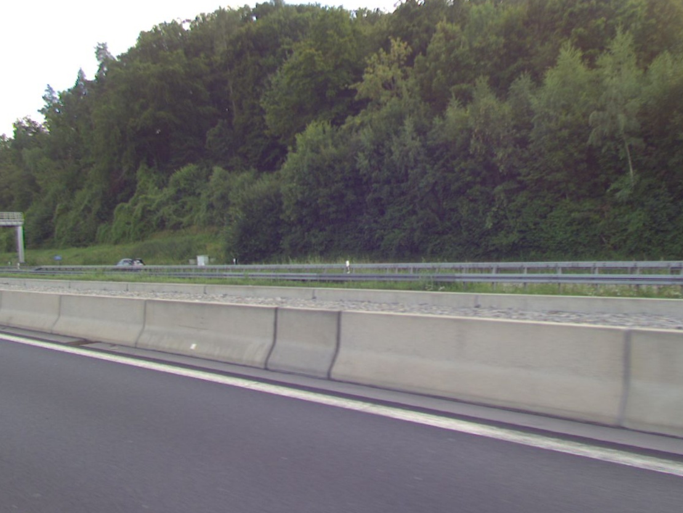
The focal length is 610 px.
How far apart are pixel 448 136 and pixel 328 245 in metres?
14.5

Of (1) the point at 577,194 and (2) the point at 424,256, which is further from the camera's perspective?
(2) the point at 424,256

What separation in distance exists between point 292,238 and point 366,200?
8912 mm

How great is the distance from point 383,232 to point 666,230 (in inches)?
795

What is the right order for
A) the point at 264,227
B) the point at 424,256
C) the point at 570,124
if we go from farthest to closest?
the point at 264,227
the point at 424,256
the point at 570,124

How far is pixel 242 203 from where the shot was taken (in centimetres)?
6140

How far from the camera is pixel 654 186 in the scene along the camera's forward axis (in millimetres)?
38044

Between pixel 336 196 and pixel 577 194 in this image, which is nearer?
pixel 577 194

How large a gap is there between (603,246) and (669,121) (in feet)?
27.0

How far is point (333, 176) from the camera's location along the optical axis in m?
50.5

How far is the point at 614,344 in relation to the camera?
18.3 ft

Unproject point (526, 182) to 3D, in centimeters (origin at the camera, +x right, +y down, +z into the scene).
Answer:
(1233, -477, 4071)

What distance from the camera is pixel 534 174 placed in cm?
4042

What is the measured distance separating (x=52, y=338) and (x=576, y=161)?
34.1 metres

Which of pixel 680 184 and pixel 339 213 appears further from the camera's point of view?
pixel 339 213

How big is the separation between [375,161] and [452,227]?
8.20 meters

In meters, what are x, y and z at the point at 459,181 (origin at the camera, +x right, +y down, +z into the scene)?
(8.43, -5.23, 43.95)

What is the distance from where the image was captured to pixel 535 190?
40739mm

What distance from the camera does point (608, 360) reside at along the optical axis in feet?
18.3

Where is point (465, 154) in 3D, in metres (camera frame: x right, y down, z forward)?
(8.72, -6.97, 43.11)

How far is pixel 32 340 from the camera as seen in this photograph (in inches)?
494

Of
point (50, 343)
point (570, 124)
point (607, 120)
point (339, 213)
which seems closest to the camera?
point (50, 343)

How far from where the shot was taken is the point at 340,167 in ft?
166
